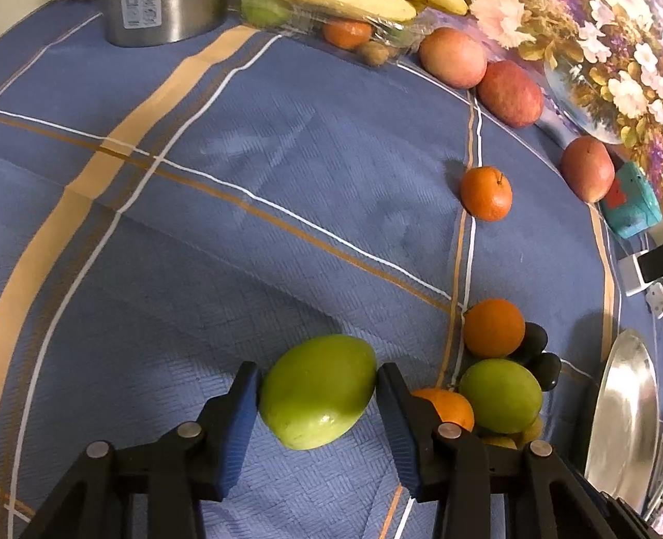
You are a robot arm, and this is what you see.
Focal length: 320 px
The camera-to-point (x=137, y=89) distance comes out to 17 cm.
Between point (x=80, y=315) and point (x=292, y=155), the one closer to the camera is point (x=80, y=315).
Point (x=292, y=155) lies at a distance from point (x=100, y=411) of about 17 cm.
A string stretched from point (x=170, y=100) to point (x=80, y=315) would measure 15 cm.
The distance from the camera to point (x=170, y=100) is 17 cm.
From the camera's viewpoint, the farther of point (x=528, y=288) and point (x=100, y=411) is point (x=528, y=288).
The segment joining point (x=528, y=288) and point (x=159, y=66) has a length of 32 cm.
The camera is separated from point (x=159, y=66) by 18 cm.
